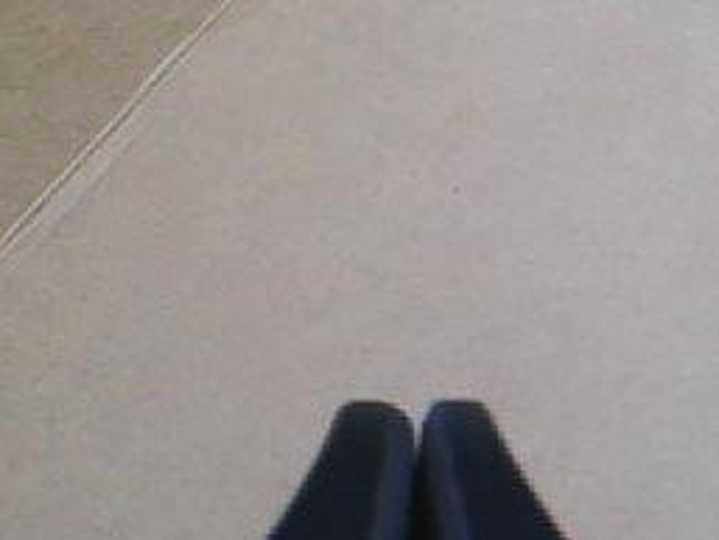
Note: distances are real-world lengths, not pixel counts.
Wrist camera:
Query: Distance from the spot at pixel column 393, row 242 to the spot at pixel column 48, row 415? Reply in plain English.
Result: The distance from the spot at pixel column 48, row 415 to the spot at pixel column 393, row 242 is 8.7cm.
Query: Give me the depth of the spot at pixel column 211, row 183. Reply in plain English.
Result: The spot at pixel column 211, row 183 has a depth from the camera of 34.7cm.
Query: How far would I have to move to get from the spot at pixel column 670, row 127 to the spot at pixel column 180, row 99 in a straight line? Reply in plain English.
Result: The distance from the spot at pixel column 670, row 127 to the spot at pixel column 180, row 99 is 12.8cm.
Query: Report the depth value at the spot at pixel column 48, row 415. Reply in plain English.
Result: The depth of the spot at pixel column 48, row 415 is 30.8cm.
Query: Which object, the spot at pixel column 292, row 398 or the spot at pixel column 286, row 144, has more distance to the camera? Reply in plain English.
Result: Seen from the camera, of the spot at pixel column 292, row 398 and the spot at pixel column 286, row 144 the further one is the spot at pixel column 286, row 144.
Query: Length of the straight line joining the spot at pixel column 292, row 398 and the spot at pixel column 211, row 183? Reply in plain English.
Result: Taking depth into account, the spot at pixel column 292, row 398 and the spot at pixel column 211, row 183 are 6.8cm apart.
